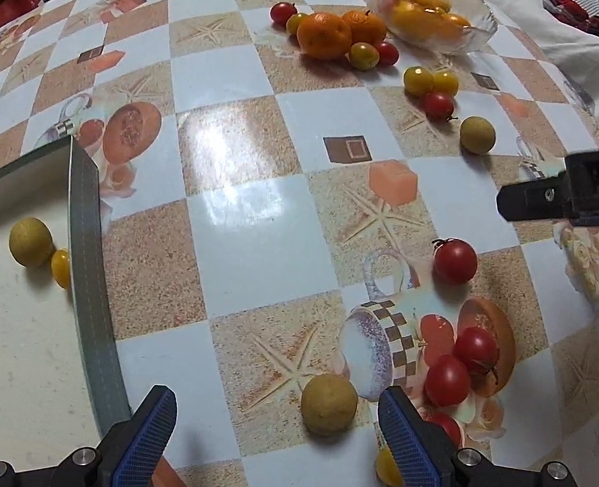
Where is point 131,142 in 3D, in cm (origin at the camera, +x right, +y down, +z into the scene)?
(-10.1, -6.6, 17.9)

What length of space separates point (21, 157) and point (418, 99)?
256 mm

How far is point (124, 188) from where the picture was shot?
167mm

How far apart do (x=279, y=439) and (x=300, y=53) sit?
9.82 inches

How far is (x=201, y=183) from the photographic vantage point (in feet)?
0.559

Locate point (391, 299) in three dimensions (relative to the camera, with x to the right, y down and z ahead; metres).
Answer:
(0.046, 0.026, 0.156)

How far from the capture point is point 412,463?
0.066 meters

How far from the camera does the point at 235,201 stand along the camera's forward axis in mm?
168

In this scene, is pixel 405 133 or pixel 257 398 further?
pixel 405 133

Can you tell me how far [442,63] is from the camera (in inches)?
9.37

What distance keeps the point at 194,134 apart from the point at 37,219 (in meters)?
0.102

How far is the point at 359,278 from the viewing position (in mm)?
158

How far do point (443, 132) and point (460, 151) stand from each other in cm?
1.8

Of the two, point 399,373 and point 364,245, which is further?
point 364,245

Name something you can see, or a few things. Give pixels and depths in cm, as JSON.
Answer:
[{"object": "shallow open box", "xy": [84, 259], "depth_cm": 12.7}, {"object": "desk", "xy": [236, 205], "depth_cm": 16.7}, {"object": "yellow-green round fruit", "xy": [328, 404], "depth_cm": 11.9}, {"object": "lone cherry tomato", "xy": [456, 260], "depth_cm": 14.8}]

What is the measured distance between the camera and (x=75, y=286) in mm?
111

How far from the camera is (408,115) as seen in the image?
204mm

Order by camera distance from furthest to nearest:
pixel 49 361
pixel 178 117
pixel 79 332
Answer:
pixel 178 117
pixel 49 361
pixel 79 332
